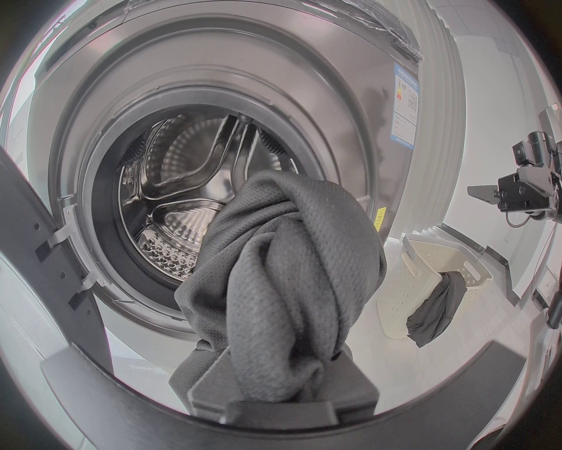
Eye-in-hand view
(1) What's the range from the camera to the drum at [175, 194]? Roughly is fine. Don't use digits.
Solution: Three hundred seventy-seven millimetres
